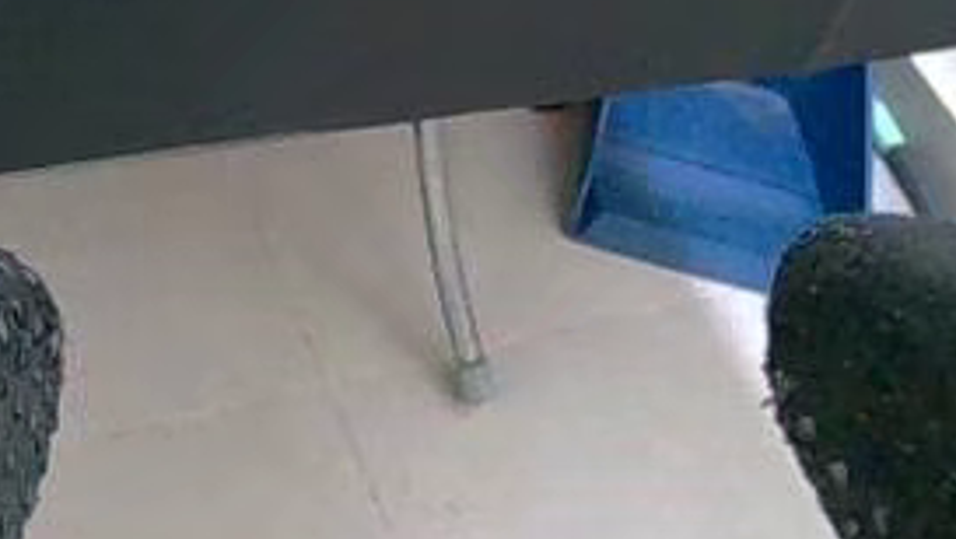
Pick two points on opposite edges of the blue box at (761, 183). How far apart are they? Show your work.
Physical span: about 22.8 cm
Edge pixels: (576, 205), (871, 170)
Span in pixels = sqrt((871 - 576)^2 + (205 - 170)^2) = 297 px
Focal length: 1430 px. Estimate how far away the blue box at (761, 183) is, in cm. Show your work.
Depth = focal length * physical span / span in pixels = 1430 * 22.8 / 297 = 109.8 cm
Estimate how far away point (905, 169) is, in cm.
121.3
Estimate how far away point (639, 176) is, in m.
1.08
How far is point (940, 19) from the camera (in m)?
0.40
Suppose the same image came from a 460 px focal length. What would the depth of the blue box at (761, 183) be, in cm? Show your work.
Depth = focal length * physical span / span in pixels = 460 * 22.8 / 297 = 35.3 cm
